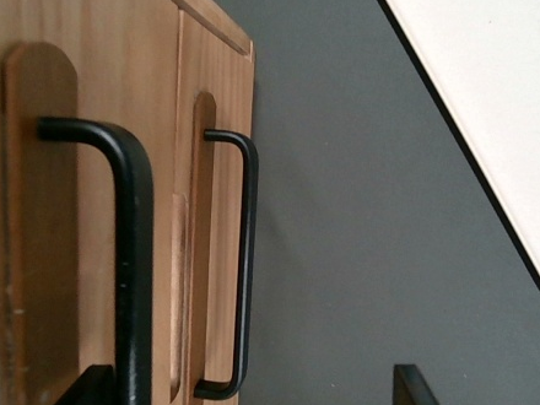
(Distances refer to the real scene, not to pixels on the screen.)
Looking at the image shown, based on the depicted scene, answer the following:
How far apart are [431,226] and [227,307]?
17.8cm

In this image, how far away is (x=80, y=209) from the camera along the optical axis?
0.160 m

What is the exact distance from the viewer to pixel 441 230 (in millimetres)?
386

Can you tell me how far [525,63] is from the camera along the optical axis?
1.174 feet

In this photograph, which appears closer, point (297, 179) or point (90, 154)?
point (90, 154)

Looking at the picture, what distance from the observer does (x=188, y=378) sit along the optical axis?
282 mm

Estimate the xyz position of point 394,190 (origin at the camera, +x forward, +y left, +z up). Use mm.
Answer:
(390, -103, 10)

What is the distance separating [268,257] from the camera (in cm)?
41.9

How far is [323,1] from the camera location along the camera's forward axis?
38.3 cm

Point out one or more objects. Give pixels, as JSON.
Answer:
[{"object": "long black wire handle", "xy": [133, 285]}]

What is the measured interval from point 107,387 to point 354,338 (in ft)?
1.013

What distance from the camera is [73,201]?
0.508ft

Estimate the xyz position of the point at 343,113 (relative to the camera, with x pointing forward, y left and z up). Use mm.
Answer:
(391, -60, 73)

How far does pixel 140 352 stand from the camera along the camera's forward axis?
0.136 metres

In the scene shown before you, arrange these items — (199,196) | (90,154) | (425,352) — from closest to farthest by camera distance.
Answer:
(90,154) < (199,196) < (425,352)

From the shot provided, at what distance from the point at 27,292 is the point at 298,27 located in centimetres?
32.0

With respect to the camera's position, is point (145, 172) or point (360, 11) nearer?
point (145, 172)
